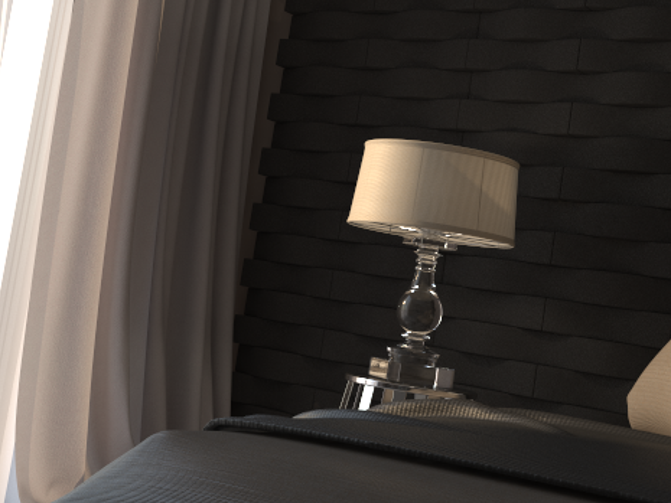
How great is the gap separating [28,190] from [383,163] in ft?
3.52

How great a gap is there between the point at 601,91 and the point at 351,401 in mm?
1292

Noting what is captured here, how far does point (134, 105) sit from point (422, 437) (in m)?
2.34

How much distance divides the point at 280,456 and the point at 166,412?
99.7 inches

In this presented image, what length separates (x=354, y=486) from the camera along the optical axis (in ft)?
5.40

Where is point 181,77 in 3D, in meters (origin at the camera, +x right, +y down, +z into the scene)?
(-0.51, -0.58, 4.17)

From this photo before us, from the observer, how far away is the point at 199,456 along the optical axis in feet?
5.94

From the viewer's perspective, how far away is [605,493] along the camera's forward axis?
157cm

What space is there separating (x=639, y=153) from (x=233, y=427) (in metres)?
2.03

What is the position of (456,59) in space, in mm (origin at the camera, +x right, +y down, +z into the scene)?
(394, -623, 4079)

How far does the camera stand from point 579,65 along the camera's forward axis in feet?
12.5

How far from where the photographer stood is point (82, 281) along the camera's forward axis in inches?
151

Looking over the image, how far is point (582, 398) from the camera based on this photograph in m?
3.71

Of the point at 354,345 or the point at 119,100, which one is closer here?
the point at 119,100

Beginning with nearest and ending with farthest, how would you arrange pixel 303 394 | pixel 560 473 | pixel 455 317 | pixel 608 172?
pixel 560 473 < pixel 608 172 < pixel 455 317 < pixel 303 394

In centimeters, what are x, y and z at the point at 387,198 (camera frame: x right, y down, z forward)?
(14, -14, 332)

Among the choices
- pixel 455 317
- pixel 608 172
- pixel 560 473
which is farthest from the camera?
pixel 455 317

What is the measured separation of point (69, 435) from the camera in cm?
386

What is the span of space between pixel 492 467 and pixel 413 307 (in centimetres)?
176

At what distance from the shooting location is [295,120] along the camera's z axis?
14.7ft

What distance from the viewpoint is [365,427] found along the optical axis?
1.92 meters

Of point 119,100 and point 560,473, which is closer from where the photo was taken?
point 560,473

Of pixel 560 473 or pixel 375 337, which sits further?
pixel 375 337
